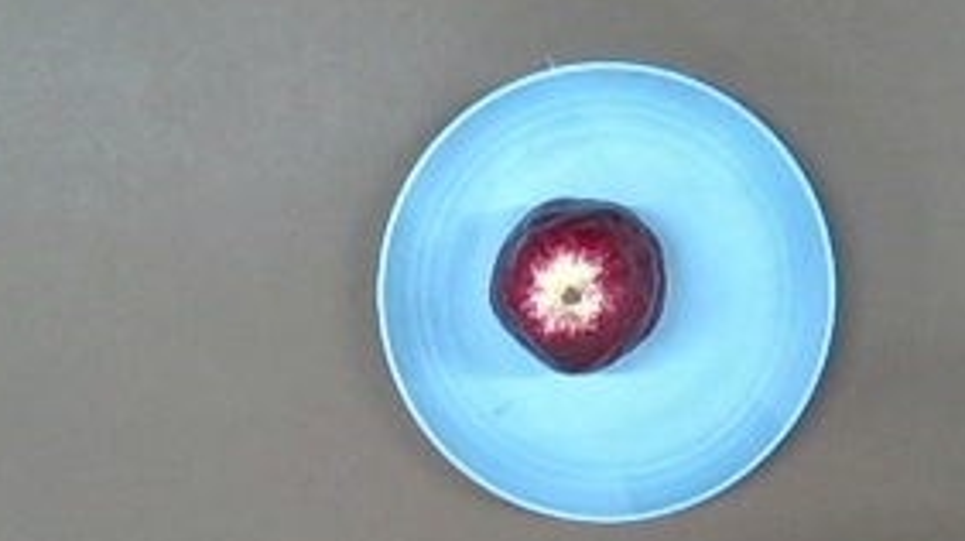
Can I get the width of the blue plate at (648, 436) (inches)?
7.8 inches
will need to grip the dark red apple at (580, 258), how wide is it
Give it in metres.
0.068 metres
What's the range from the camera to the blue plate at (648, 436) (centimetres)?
60.2 centimetres
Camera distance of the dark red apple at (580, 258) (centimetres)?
51.5 centimetres
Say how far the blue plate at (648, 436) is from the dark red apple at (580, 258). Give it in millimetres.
114 millimetres
